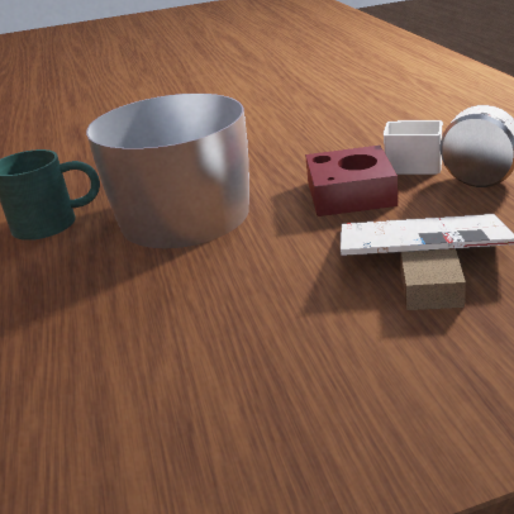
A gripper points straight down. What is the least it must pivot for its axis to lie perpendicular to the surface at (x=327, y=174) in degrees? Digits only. 1
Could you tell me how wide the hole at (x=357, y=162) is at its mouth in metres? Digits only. 0.044
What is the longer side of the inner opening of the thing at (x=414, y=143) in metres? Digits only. 0.061
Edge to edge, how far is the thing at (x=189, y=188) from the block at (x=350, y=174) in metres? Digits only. 0.066
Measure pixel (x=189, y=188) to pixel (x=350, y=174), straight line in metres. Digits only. 0.176
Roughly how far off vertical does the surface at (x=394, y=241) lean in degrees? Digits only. 75
